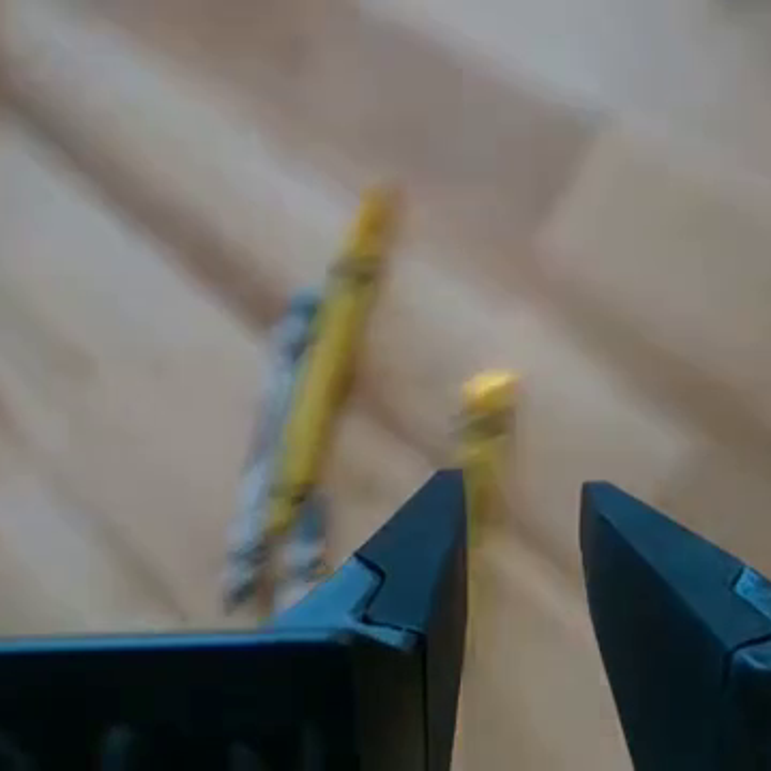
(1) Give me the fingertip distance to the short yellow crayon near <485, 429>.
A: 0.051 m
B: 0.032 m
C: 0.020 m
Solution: A: 0.051 m
